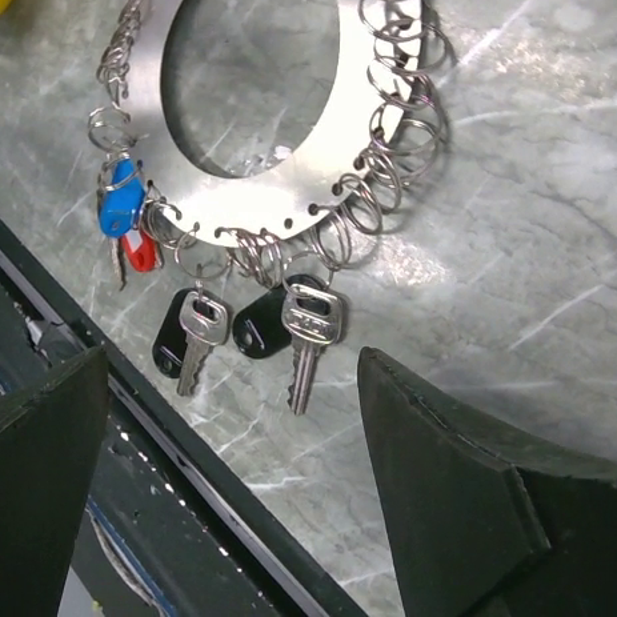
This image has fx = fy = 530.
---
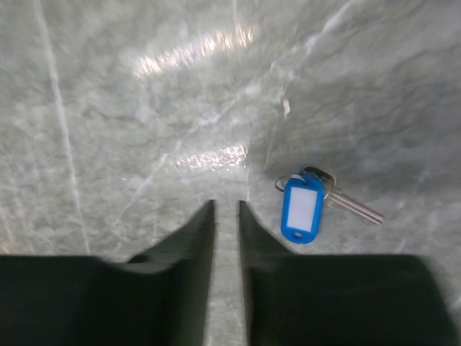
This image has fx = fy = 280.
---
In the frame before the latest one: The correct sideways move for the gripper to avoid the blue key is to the right.
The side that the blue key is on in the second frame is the right.
